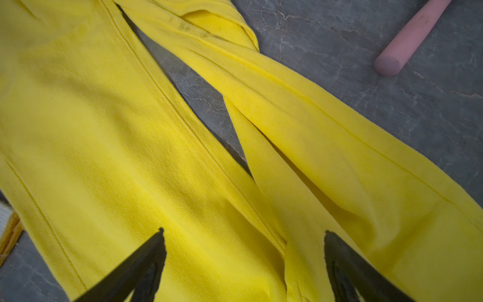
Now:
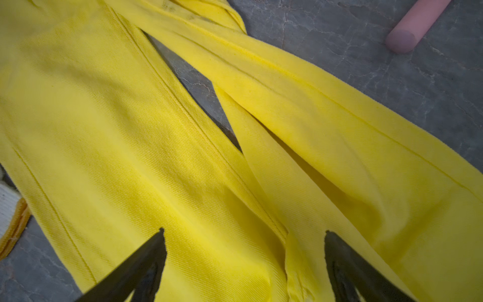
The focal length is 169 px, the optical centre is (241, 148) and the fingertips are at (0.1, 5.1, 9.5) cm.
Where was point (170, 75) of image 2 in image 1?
[172, 90]
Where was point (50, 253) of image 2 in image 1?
[42, 270]
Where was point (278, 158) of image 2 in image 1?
[282, 170]
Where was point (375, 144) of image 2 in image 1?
[369, 160]
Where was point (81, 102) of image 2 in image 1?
[81, 115]
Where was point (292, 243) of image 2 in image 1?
[292, 253]
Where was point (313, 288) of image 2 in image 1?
[312, 297]
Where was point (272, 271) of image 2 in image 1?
[272, 283]
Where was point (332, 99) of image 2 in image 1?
[331, 117]
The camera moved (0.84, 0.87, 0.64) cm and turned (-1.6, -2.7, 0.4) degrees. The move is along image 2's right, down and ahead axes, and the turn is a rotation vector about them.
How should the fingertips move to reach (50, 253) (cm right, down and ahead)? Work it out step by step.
Match in image 1: (42, 270)
Lens distortion: small
Without the rotation = (42, 270) rotated by (1.6, 2.7, -0.4) degrees = (64, 258)
Disparity in x = 64 - 50 = 14 px
Pixels from centre = 64 - 241 = -177 px
Depth = (focal length * move right - pixels from centre * move ahead) / disparity = (169 * 0.84 - (-177) * 0.64) / 14 = (141.96 - (-113.28)) / 14 = 255.24 / 14 = 18.2 cm
Right of the camera ~ -20.6 cm
Down from the camera ~ 10.6 cm
From the fingertips = (right, down, depth) - fingertips = (-20.6, 10.6, 18.2) - (0.1, 5.1, 9.5) = (-20.7, 5.5, 8.7) cm
Is that point where the fingertips would close? no
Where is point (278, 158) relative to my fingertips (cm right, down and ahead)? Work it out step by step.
Match in image 1: (282, 170)
Lens distortion: small, but non-square pixels can throw off triangulation
Depth ~ 16.1 cm
Right of the camera = (x - centre x) * depth / focal length = (278 - 241) * 16.1 / 169 = 3.5 cm
Down from the camera = (y - centre y) * depth / focal length = (158 - 148) * 16.1 / 169 = 1.0 cm
From the fingertips = (right, down, depth) - fingertips = (3.5, 1.0, 16.1) - (0.1, 5.1, 9.5) = (3.4, -4.1, 6.6) cm
Is that point where the fingertips would close? no
